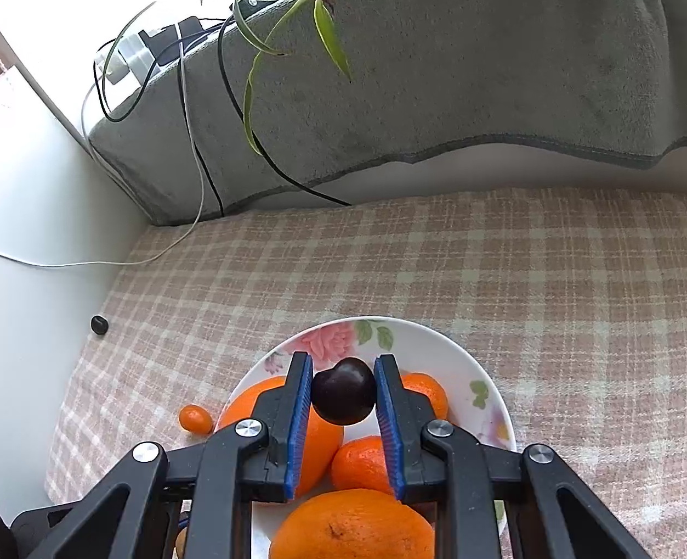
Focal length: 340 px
Input: how much behind the point at <304, 161> is the dark fruit near <100, 324>
Answer in meters. Return JSON.
Output: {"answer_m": 0.072}
Input: What depth does the camera see the point at <532, 368> at, in meters? Return JSON.
Output: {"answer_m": 0.173}
Input: Along the viewing direction, how far away is the point at <450, 59>, in meters? Return JSON.
Output: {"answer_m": 0.186}
Input: The point at <172, 238> to the dark fruit near <100, 324>, how far, in meters? Return JSON.
Output: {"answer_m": 0.166}
Input: depth of the point at <52, 238>
Answer in meters. Return JSON.
Output: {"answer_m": 0.356}
